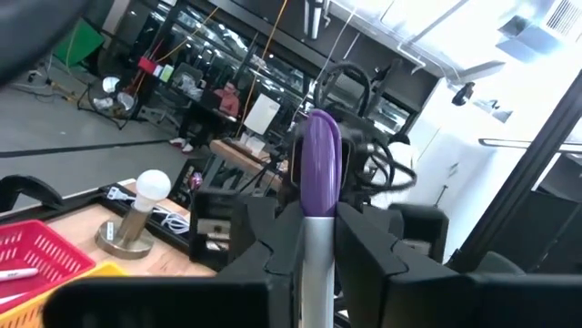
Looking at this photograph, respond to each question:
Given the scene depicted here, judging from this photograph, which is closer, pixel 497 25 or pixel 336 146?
pixel 336 146

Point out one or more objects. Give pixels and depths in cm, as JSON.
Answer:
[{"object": "purple cap", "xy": [318, 162], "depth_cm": 9.6}]

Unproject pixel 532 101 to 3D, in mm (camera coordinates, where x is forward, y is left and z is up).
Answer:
(3470, -2856, 778)

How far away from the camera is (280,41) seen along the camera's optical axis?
4.42 metres

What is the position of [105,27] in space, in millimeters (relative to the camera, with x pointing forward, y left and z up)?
(4395, 2820, 2096)

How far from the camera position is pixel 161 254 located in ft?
1.88

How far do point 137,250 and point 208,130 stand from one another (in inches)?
160.62

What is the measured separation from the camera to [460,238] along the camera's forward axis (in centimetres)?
337.4

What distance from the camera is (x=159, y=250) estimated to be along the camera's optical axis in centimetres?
58.6

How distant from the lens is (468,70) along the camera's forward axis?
395.8 cm

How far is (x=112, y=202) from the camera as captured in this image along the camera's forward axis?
0.62 m

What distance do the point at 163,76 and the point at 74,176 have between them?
91.21 inches

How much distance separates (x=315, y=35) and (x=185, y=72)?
1.96m

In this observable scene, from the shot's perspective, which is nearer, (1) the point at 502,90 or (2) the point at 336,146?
(2) the point at 336,146

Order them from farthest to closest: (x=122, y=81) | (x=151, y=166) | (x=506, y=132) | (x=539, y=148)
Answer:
1. (x=122, y=81)
2. (x=506, y=132)
3. (x=151, y=166)
4. (x=539, y=148)

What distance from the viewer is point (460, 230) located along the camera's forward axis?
3.46 metres

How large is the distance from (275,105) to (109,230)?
167.9cm

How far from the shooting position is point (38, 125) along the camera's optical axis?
278.7 centimetres
